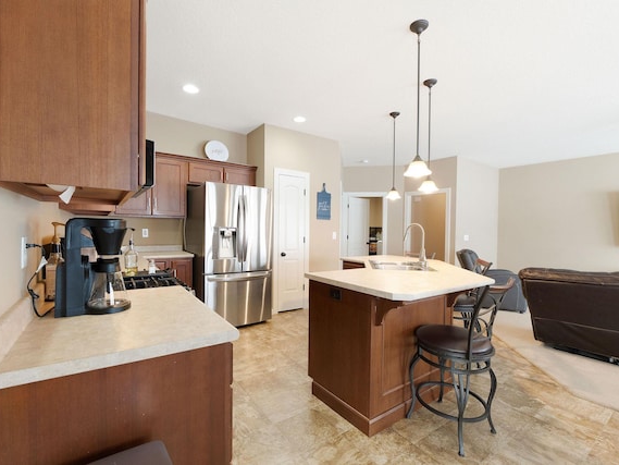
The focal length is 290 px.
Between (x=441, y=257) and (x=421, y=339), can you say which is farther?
(x=441, y=257)

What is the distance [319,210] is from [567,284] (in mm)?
2997

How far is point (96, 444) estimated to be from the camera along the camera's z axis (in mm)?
823

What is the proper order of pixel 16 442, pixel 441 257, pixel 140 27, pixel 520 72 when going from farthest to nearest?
1. pixel 441 257
2. pixel 520 72
3. pixel 140 27
4. pixel 16 442

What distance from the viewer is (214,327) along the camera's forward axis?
104cm

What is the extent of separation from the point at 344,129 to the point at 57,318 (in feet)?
12.8

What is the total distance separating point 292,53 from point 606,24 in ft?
7.23

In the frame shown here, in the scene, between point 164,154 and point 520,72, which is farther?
point 164,154

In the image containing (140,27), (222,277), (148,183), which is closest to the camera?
(140,27)

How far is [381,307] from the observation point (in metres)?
1.72

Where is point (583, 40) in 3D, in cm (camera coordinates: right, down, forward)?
(204, -143, 226)

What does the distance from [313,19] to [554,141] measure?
4641mm

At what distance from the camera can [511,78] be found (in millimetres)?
2823

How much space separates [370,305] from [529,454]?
1164 mm

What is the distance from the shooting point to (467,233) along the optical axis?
5862 mm

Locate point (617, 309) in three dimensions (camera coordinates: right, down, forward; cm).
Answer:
(267, 67, 265)

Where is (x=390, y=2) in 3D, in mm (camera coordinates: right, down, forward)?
(508, -1458, 1881)

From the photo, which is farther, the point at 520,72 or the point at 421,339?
the point at 520,72

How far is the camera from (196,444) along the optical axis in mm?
970

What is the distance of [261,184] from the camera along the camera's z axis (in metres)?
4.07

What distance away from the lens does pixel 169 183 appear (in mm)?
3595

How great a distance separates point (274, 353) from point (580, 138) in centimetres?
541

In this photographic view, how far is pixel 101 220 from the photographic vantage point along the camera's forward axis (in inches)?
43.9
